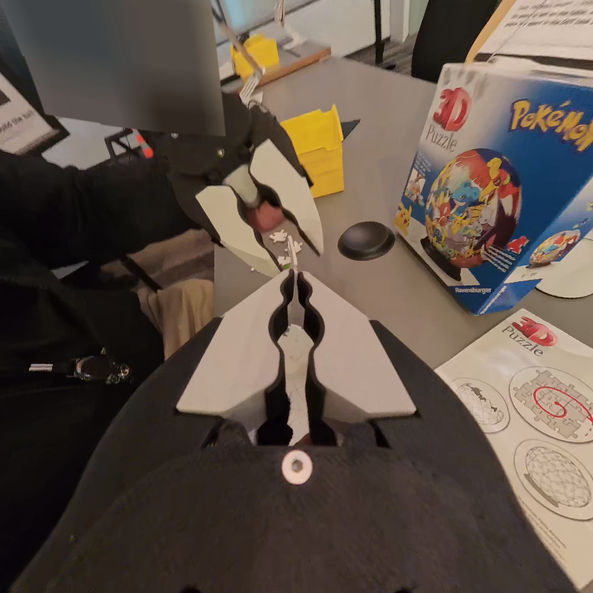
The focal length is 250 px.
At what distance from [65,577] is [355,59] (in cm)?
557.1

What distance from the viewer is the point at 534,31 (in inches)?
10.11

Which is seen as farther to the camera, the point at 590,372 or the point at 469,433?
the point at 590,372

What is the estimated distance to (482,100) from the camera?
0.751 feet

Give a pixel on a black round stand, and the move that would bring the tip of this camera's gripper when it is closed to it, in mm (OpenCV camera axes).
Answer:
[365, 240], offset (111, -75, 248)

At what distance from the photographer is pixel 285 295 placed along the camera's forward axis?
11.6 centimetres

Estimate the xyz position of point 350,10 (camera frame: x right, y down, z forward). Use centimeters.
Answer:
(79.6, -423.1, 367.4)

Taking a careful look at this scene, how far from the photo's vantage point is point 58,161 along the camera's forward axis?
367.1 centimetres

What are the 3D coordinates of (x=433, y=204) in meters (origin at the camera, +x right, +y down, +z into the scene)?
(0.170, -0.115, 0.309)

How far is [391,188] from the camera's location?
19.25 inches

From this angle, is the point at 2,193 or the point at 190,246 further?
the point at 190,246

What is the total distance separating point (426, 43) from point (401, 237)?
1.278 metres

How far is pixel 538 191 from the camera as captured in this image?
198 mm

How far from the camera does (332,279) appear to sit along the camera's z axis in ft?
1.272

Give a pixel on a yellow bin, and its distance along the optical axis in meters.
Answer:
(317,150), 0.459 meters

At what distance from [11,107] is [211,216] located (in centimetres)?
75.0

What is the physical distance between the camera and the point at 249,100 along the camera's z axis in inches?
51.49

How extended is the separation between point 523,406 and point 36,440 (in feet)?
1.424

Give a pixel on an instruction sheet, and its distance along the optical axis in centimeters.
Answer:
(529,417), 22.0 centimeters

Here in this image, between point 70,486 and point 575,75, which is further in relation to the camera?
point 70,486

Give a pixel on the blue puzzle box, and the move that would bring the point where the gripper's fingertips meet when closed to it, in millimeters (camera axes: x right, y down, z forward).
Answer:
(497, 192), offset (186, -82, 78)
